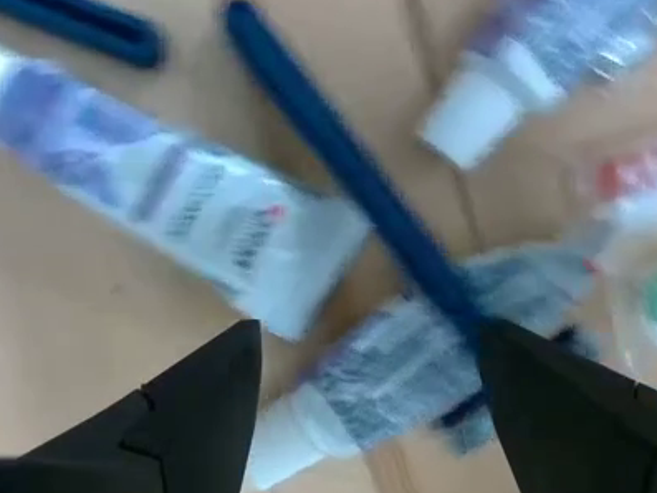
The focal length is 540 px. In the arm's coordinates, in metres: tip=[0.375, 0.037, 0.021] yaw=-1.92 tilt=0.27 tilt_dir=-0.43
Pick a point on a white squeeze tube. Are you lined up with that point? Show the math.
White squeeze tube: at (265, 237)
Spot straight below the gripper: (375, 337)
Offset right in the picture ~ -0.025 m
Offset up in the picture ~ 0.023 m
Picture right, in the arm's axes = (cos(yaw), sin(yaw)) = (cos(-1.92), sin(-1.92)) = (-0.342, -0.940)
Picture up, in the arm's axes = (-sin(yaw), cos(yaw)) = (0.940, -0.342)
Move = offset right * picture right + offset up * picture up = -0.025 * (-0.342, -0.940) + 0.023 * (0.940, -0.342) = (0.030, 0.016) m
New position = tip + move = (0.375, 0.037) + (0.030, 0.016) = (0.405, 0.053) m
Length of the move = sqrt(0.030**2 + 0.016**2) = 0.034 m
Lined up (within 0.02 m)? 0.034 >= 0.02, so no
